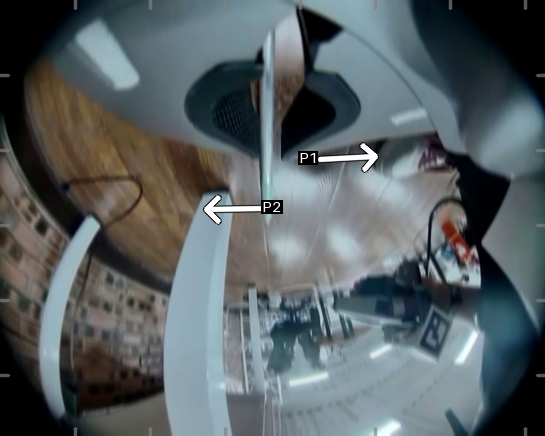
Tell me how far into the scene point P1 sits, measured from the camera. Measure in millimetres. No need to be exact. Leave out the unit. 202
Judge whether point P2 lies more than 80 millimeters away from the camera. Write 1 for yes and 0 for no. 1
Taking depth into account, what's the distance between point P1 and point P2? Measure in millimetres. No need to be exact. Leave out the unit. 341
